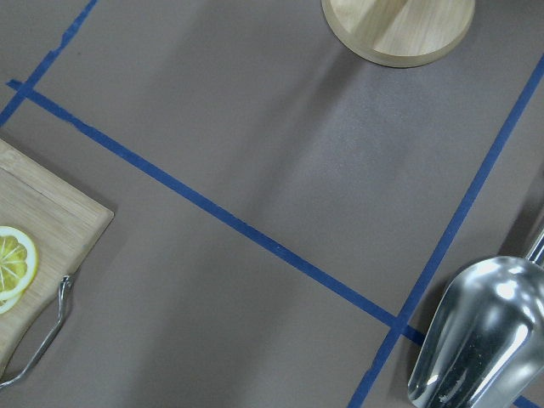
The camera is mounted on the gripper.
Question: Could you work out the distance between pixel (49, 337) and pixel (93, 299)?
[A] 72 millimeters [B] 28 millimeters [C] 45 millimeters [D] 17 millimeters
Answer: C

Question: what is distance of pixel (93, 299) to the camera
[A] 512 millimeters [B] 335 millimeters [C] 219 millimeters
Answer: B

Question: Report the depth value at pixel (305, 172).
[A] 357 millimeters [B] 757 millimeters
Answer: A

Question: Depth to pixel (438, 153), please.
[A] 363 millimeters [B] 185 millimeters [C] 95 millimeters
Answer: A

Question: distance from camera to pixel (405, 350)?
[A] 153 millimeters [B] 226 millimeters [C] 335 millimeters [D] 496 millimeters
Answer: C

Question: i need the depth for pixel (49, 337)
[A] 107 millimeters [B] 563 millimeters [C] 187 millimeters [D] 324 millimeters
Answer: D

